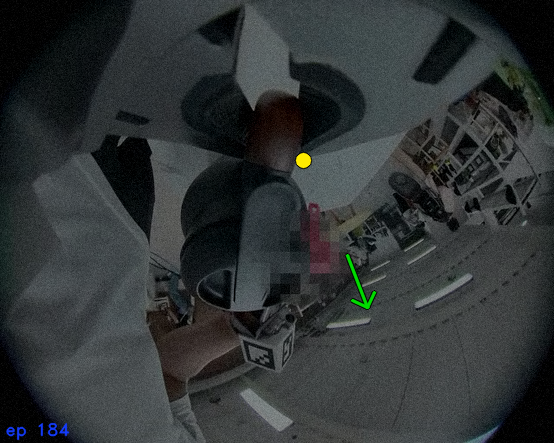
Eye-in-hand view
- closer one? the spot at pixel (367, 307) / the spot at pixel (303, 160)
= spot at pixel (303, 160)
